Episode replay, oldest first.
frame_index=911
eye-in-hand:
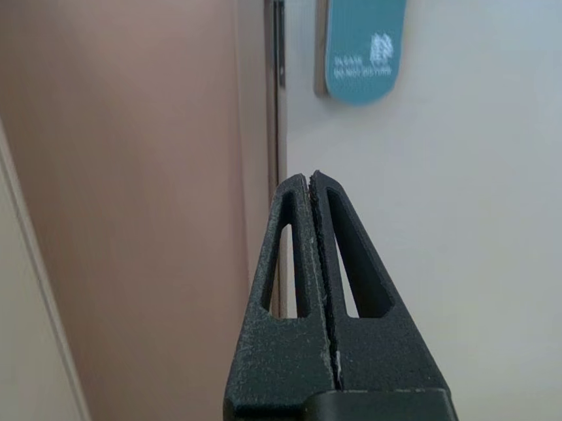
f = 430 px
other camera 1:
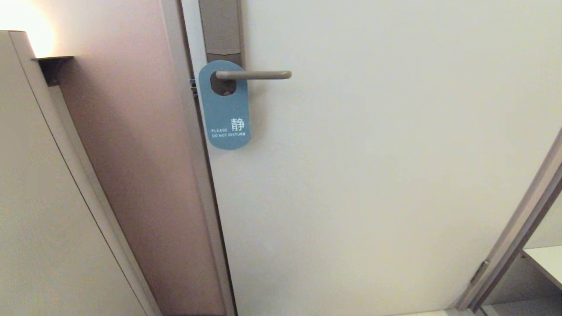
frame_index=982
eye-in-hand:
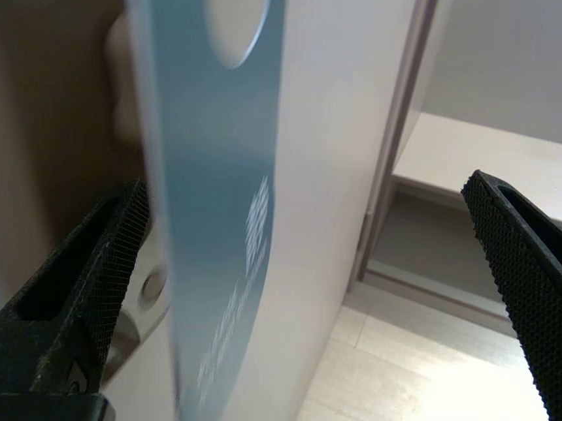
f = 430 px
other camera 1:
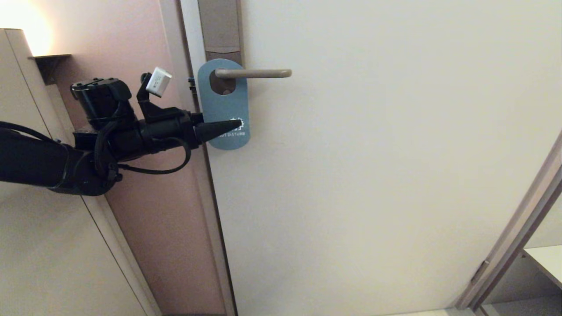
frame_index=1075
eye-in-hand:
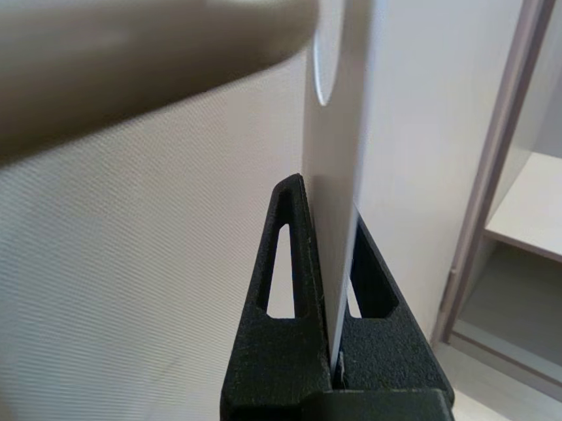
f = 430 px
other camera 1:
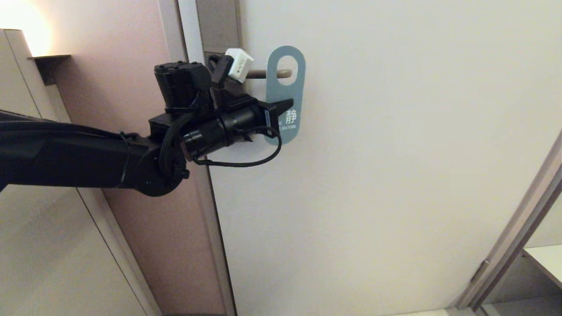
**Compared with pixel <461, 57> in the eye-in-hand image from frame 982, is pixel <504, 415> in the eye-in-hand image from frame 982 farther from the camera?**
no

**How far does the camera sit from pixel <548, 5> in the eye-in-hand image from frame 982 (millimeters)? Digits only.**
1141

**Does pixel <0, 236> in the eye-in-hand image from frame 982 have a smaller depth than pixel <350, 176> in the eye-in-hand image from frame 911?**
yes

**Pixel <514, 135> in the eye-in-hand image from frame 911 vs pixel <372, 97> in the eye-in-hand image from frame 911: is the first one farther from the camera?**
yes

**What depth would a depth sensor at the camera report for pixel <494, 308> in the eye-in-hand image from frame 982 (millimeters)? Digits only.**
1193

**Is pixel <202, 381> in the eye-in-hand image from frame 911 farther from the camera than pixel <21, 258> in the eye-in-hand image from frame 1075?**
yes

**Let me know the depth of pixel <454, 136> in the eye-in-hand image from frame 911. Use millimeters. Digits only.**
578

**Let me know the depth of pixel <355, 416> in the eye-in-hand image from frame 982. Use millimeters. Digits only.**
986

